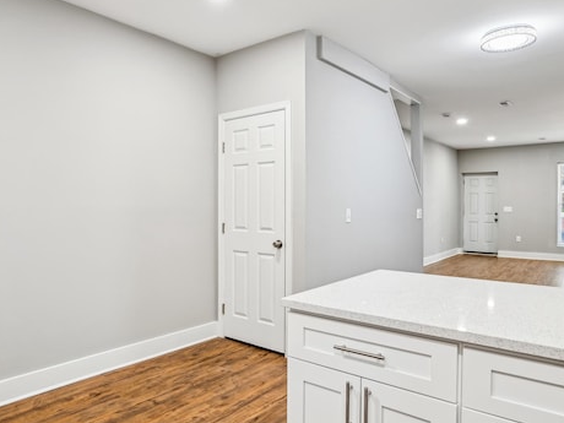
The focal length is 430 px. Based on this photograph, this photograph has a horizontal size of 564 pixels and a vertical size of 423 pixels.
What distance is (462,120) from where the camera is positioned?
293 inches

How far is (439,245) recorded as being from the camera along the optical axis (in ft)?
31.9

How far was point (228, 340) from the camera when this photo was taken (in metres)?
3.86

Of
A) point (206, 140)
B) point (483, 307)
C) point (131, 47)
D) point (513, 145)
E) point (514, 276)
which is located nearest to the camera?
point (483, 307)

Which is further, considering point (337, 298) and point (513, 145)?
point (513, 145)

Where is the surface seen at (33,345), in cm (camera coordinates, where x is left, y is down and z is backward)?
(160, 86, -259)

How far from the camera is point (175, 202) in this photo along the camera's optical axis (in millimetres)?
3606

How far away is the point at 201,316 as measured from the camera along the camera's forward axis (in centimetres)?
383

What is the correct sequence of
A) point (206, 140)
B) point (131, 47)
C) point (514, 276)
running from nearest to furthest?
point (131, 47), point (206, 140), point (514, 276)

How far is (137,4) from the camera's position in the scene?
9.63ft

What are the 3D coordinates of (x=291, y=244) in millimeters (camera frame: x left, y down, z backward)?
(-67, 273, -3497)

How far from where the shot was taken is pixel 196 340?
147 inches

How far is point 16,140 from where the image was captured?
100 inches

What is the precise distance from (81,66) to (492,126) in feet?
23.7

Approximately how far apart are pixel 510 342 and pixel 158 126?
3.00 m

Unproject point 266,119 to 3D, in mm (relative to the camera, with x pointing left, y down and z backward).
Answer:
(139, -780, -3658)

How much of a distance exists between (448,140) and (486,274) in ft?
10.0

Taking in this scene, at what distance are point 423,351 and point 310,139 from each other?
2443 mm

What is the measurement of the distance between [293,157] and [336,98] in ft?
2.58

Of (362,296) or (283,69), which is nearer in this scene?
(362,296)

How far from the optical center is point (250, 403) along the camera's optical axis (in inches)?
102

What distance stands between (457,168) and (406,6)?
27.6 feet

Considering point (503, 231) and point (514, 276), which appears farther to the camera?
point (503, 231)
